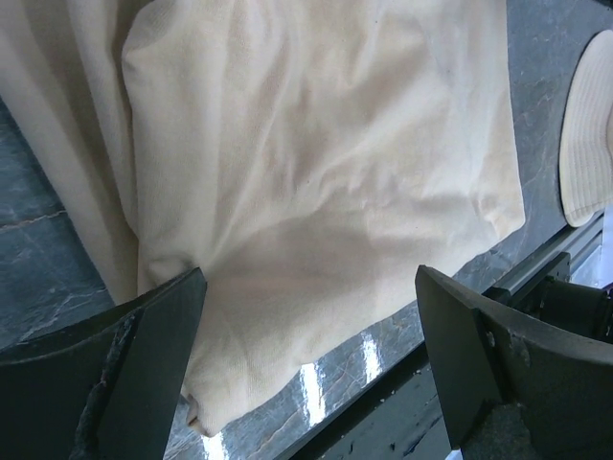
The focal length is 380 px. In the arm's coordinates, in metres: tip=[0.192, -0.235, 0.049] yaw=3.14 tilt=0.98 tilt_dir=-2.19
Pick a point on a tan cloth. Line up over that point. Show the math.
Tan cloth: at (307, 150)
Where the gripper would land: (278, 269)
Gap right in the picture ~ 0.015 m
Gap up in the picture ~ 0.051 m
Picture right, in the arm's axes = (cos(yaw), sin(yaw)) = (cos(3.14), sin(3.14)) = (-1.000, 0.002)
Picture up, in the arm's axes = (-sin(yaw), cos(yaw)) = (-0.002, -1.000)
Move = gap right * picture right + gap up * picture up = 0.015 * (-1.000, 0.002) + 0.051 * (-0.002, -1.000) = (-0.015, -0.051) m
Target = tip + move = (0.192, -0.235) + (-0.015, -0.051) = (0.177, -0.286) m
Length of the move = sqrt((-0.015)**2 + (-0.051)**2) = 0.053 m
Already lined up (within 0.02 m)? 0.053 >= 0.02, so no
